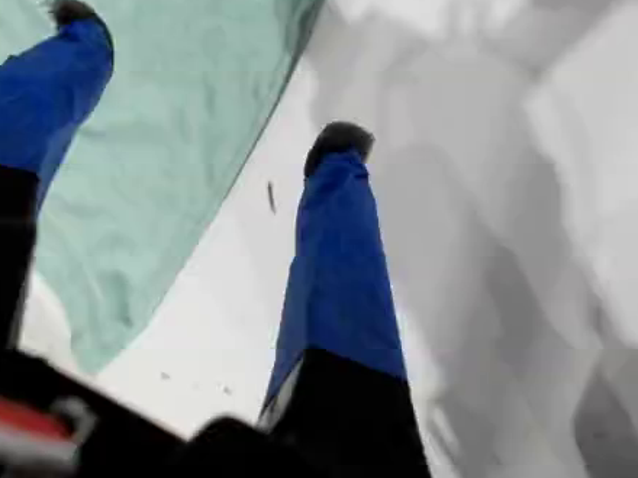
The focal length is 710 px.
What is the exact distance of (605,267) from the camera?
220 millimetres

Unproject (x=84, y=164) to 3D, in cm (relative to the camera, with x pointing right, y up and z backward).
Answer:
(-11.2, 3.6, -33.9)

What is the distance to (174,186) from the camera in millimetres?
309

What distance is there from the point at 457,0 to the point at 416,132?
1.78 inches

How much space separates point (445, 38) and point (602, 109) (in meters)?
0.06

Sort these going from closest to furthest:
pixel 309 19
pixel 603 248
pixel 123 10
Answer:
pixel 603 248
pixel 309 19
pixel 123 10

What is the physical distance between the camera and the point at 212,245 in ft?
1.01

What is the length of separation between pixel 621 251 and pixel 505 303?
41 millimetres

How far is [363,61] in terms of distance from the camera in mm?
252

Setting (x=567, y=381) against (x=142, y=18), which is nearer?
(x=567, y=381)

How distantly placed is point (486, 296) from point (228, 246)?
4.46 inches

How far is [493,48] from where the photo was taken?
0.741 feet

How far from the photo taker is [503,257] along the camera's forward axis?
0.24m

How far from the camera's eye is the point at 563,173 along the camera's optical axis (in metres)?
0.22

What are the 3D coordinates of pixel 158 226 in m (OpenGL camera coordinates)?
(-0.072, 0.006, -0.319)

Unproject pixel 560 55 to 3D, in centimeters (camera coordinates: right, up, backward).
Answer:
(7.3, 5.6, -21.5)

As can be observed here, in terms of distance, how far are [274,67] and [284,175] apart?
0.139ft

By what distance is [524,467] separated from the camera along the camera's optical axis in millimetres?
248

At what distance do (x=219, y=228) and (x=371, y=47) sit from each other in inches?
4.04

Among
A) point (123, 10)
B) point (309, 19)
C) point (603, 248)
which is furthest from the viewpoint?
point (123, 10)

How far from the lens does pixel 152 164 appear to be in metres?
0.31

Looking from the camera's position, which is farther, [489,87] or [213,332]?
[213,332]

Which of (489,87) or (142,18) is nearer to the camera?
(489,87)
